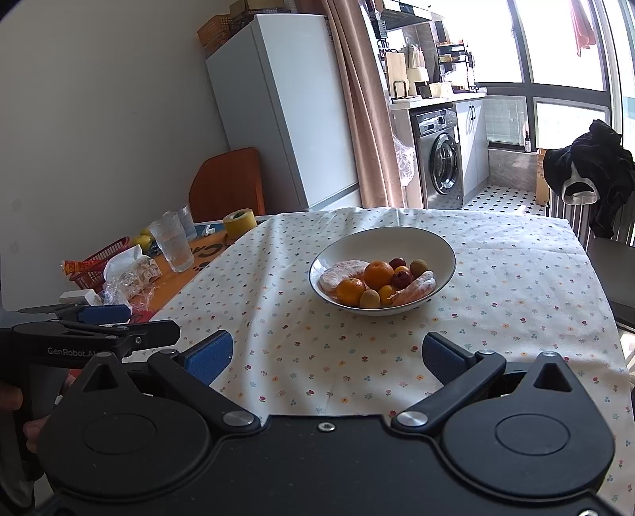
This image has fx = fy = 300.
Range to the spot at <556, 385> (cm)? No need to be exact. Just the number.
6

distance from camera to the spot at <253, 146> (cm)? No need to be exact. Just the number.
126

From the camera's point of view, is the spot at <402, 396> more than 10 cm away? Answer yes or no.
Yes.

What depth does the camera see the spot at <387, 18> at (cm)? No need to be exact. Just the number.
152

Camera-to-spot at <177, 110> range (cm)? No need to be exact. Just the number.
120

